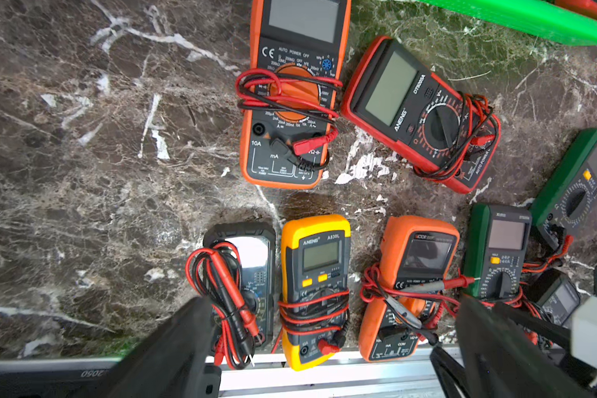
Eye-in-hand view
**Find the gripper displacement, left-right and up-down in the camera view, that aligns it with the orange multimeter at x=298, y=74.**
left by 1 in and up by 2 in

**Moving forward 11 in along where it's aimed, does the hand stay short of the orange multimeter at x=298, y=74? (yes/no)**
no

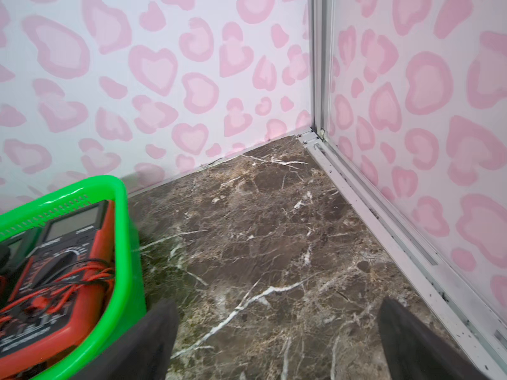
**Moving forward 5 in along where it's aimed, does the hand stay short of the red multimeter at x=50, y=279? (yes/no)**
no

